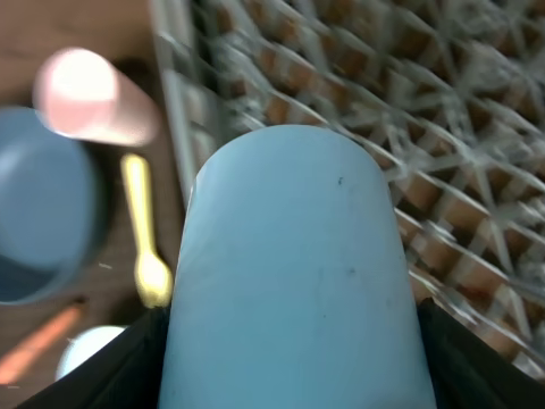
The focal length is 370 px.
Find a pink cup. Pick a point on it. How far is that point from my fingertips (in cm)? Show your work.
Where the fingertips would meet: pixel (285, 338), depth: about 9.5 cm
Pink cup: pixel (97, 108), depth: about 32.4 cm
Ahead = object depth - fingertip depth = 32.4 - 9.5 = 22.9 cm
Right of the fingertips: about -16.7 cm
Down from the fingertips: about -11.8 cm
Total distance = sqrt(ahead^2 + right^2 + down^2) = sqrt(22.9^2 + (-16.7)^2 + (-11.8)^2) = 30.7 cm
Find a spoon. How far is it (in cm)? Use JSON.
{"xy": [154, 282], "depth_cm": 37.1}
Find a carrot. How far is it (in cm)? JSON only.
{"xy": [10, 368], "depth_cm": 39.0}
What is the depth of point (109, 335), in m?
0.337
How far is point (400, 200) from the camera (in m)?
0.322
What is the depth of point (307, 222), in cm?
8.6
